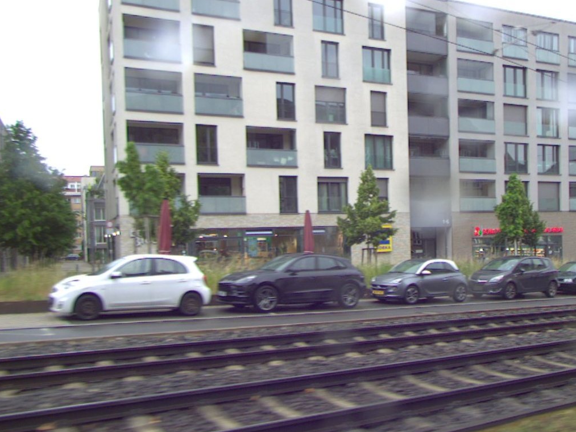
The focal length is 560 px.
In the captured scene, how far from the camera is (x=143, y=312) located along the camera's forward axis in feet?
46.2

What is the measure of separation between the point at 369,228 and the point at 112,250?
55.3 feet

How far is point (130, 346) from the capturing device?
8.45 metres

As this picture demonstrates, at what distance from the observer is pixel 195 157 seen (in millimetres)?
34516

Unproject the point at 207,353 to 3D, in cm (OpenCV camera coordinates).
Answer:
(-125, 208, 880)

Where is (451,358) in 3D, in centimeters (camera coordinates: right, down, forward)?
(223, 186, 740)

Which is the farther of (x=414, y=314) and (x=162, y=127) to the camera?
(x=162, y=127)

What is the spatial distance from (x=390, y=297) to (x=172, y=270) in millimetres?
7264

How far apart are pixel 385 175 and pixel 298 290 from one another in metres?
24.6

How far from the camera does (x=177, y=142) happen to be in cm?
3382

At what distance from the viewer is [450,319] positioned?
1207cm

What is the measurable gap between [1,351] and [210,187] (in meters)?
31.2

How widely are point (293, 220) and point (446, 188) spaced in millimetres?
12520

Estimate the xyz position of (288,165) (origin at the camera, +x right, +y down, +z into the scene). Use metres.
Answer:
(0.06, -3.12, 36.26)

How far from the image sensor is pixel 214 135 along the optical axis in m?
34.8

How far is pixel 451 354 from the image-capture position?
7498 mm

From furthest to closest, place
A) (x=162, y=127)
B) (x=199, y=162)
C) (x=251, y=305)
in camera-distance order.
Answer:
(x=162, y=127) > (x=199, y=162) > (x=251, y=305)

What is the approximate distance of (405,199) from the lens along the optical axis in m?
39.3

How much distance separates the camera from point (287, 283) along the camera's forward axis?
619 inches

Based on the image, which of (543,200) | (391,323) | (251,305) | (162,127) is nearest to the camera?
(391,323)

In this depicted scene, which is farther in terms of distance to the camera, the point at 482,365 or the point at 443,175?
the point at 443,175

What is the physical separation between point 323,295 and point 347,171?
74.5ft

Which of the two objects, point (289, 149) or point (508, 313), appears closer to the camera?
point (508, 313)
